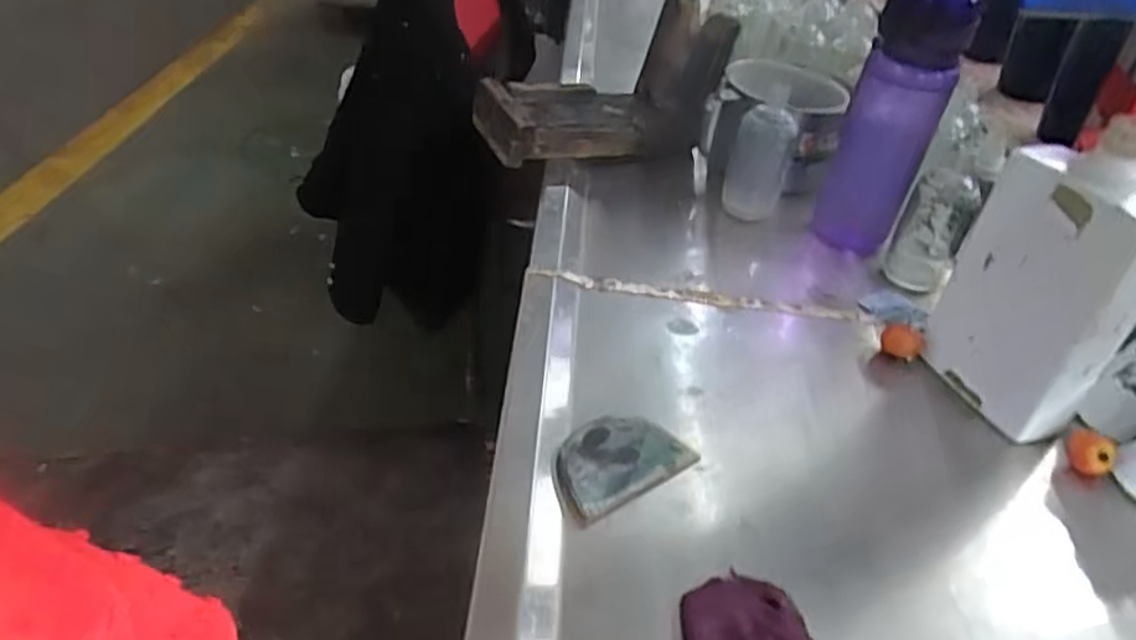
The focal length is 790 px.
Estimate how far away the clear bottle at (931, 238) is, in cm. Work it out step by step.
Edges: (961, 170), (901, 288)
True span ≈ 11.5 cm
Span in pixels = √((961 − 901)² + (288 − 170)²) = 132 px
Depth = focal length × true span ÷ span in pixels = 790 × 11.5 ÷ 132 = 68.8 cm
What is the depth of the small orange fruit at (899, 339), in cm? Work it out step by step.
Edges: (879, 341), (924, 340)
True span ≈ 3.5 cm
Span in pixels = √((924 − 879)² + (341 − 340)²) = 45 px
Depth = focal length × true span ÷ span in pixels = 790 × 3.5 ÷ 45 = 61.4 cm
